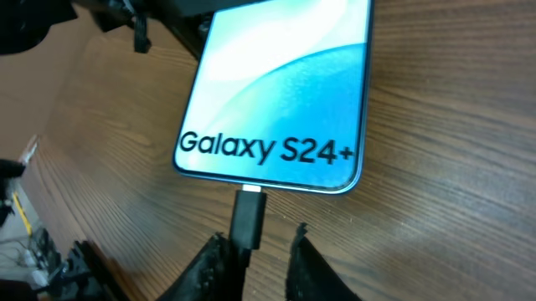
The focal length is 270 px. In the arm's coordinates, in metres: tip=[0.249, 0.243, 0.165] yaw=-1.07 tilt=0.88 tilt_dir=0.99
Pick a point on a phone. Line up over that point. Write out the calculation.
Phone: pixel (272, 133)
Spot straight below the gripper: (265, 249)
Gap right in the picture ≈ 0.006 m
Gap up in the picture ≈ 0.041 m
Picture right, in the arm's axes = (cos(yaw), sin(yaw)) = (cos(-1.07), sin(-1.07)) = (0.480, -0.877)
Picture up, in the arm's axes = (-sin(yaw), cos(yaw)) = (0.877, 0.480)
Move = gap right × picture right + gap up × picture up = 0.006 × (0.480, -0.877) + 0.041 × (0.877, 0.480) = (0.039, 0.014) m
Target = tip + move = (0.249, 0.243) + (0.039, 0.014) = (0.288, 0.257) m
Distance to move = √(0.039² + 0.014²) = 0.041 m
Lined up already (within 0.02 m)? 0.041 ≥ 0.02, so no
